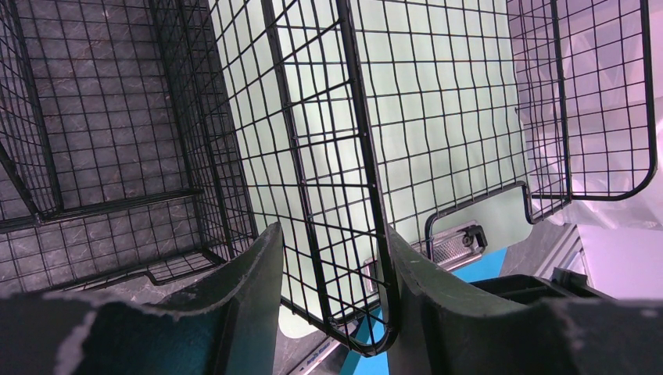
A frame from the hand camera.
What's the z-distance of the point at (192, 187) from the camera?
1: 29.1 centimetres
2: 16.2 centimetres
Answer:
1
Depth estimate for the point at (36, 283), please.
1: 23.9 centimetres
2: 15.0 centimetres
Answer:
1
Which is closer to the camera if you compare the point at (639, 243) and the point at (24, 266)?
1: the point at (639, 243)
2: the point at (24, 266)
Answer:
2
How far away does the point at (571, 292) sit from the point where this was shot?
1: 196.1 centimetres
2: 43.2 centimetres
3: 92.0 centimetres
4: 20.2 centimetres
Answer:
4
